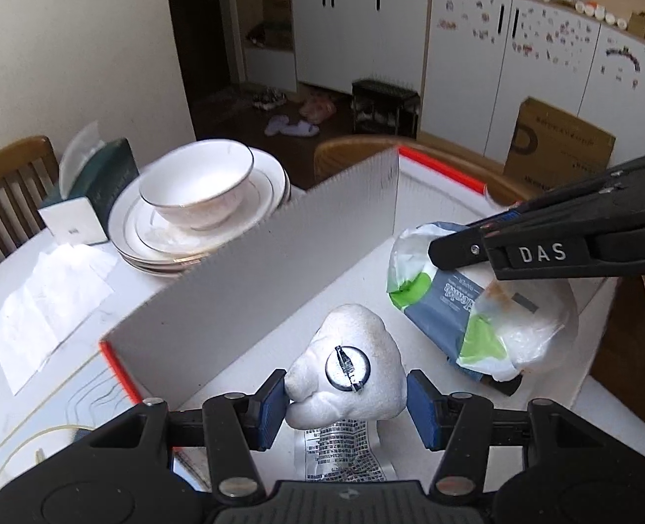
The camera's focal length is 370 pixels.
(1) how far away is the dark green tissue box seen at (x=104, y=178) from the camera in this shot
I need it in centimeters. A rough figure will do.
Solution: 41 cm
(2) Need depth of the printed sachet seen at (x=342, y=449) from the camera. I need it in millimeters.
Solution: 225 mm
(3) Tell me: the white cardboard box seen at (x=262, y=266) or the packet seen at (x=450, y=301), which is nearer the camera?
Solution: The packet
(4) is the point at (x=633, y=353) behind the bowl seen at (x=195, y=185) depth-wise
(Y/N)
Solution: Y
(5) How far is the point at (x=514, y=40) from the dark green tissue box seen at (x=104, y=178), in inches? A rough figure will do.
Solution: 67 in
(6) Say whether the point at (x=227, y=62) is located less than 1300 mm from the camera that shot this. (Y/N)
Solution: N
